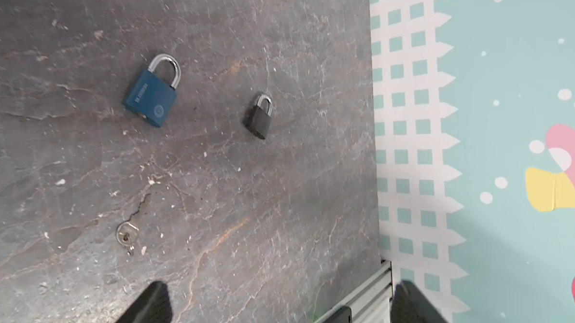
Query: If this photo were flipped vertically, top to bottom, would the black padlock at x=259, y=120 be on the left or right side of the silver shackle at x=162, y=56?
A. left
B. right
Result: B
Query: Sliding the black padlock at x=259, y=120 straight sideways in the image until it meets the silver shackle, which direction would it travel: left or right?
A. left
B. right
Result: A
Query: When adding a border on one side to centre the blue padlock at x=152, y=96, which side gets the border, left or right?
A. right
B. left
Result: B
